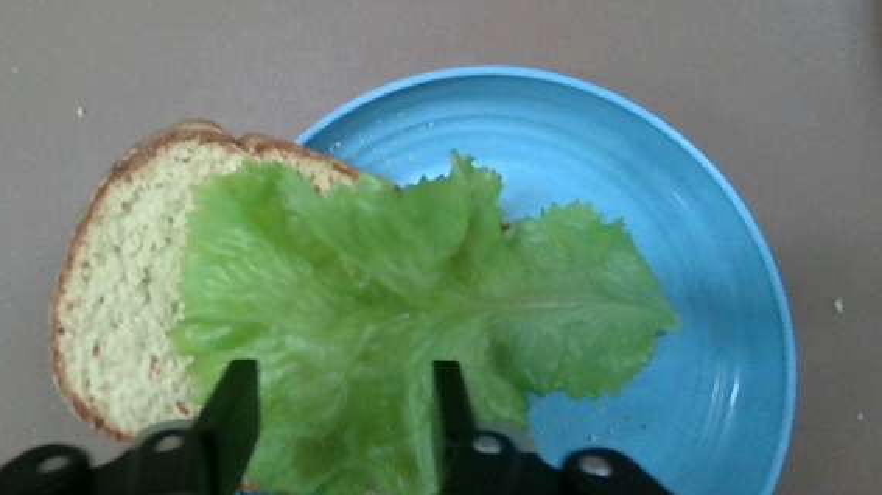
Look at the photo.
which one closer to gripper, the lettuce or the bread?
The lettuce.
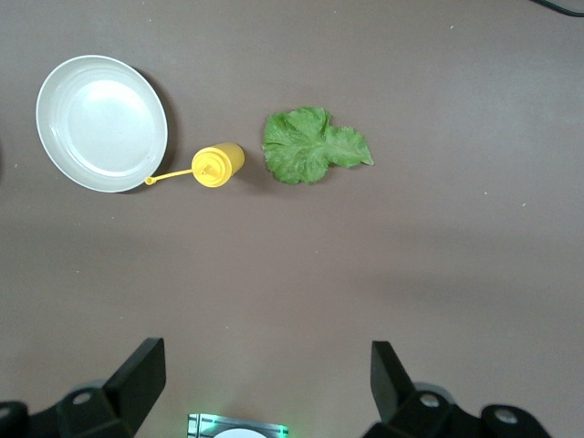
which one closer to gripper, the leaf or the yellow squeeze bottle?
The yellow squeeze bottle.
